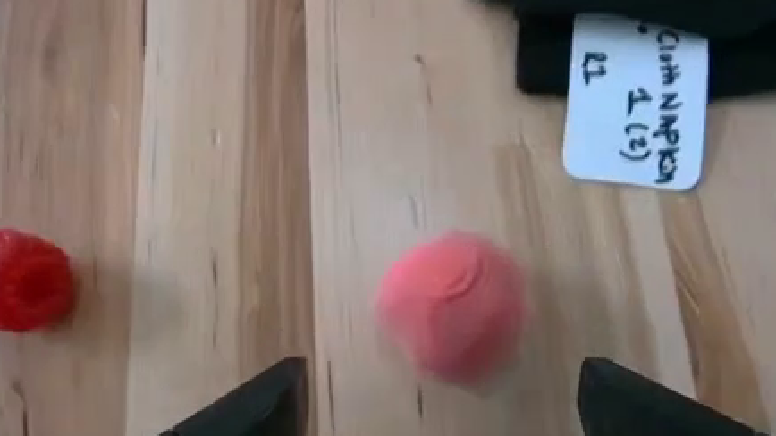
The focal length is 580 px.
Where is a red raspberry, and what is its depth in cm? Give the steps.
Pixel: (8, 279)
Edge pixels: (8, 229), (8, 331)
Span in the image = 331 - 229 = 102 px
Actual span ≈ 2.2 cm
Depth = focal length · actual span / span in the image = 580 · 2.2 / 102 = 12.5 cm
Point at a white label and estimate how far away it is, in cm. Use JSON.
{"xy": [635, 75], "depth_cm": 15.1}
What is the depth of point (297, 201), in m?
0.15
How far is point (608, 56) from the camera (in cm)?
15.2
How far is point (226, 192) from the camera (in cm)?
15.0
